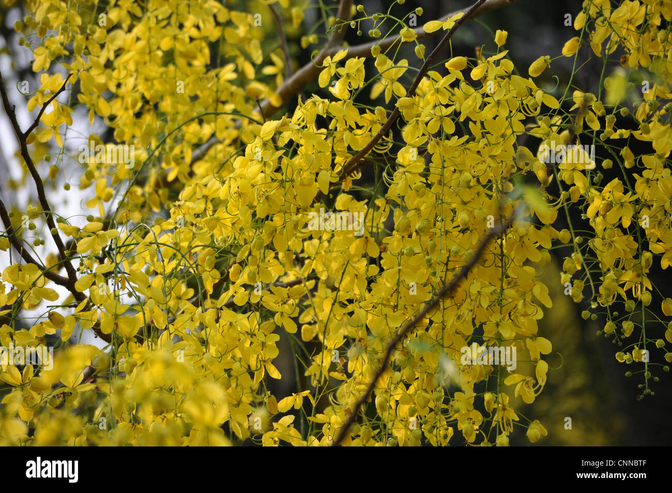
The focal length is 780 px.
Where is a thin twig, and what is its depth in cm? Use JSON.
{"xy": [45, 107], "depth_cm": 81.1}
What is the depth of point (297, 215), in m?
0.750
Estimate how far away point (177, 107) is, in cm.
107.9
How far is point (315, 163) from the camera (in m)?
0.741
